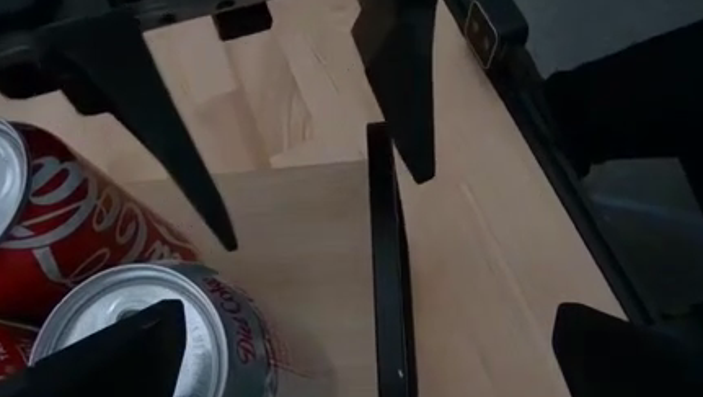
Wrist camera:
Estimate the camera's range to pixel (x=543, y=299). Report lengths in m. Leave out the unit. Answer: 0.378
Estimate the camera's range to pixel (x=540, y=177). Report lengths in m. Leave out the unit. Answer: 0.413
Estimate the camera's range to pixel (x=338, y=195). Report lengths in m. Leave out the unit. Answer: 0.268
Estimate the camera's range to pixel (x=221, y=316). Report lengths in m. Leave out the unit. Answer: 0.127
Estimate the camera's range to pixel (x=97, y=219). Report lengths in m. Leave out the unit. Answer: 0.166
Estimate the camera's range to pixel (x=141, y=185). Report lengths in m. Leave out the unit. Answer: 0.286
